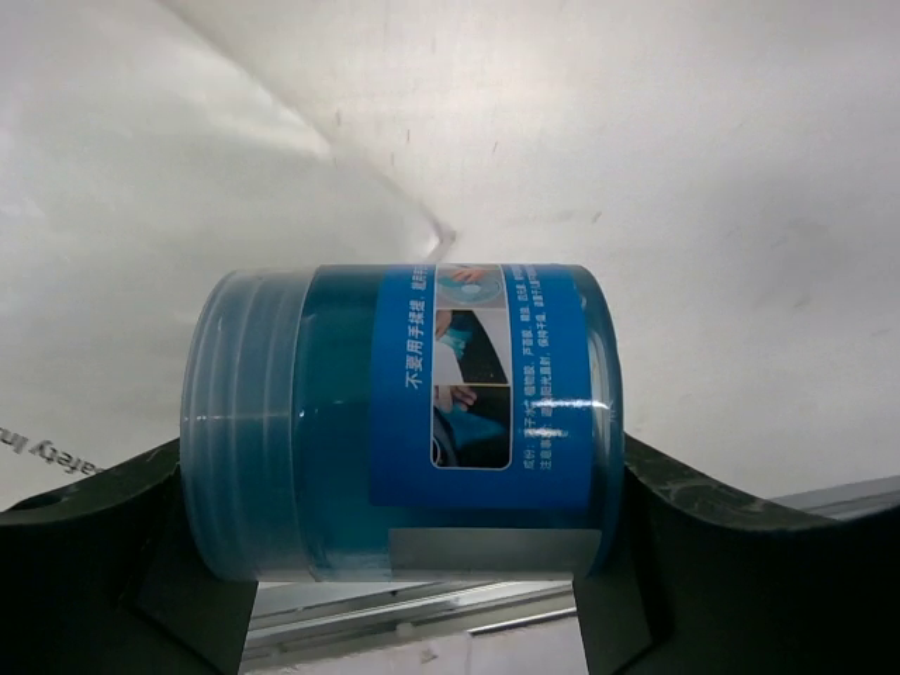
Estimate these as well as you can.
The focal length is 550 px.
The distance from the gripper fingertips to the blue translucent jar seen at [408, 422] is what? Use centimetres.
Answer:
Roughly 6.8 cm
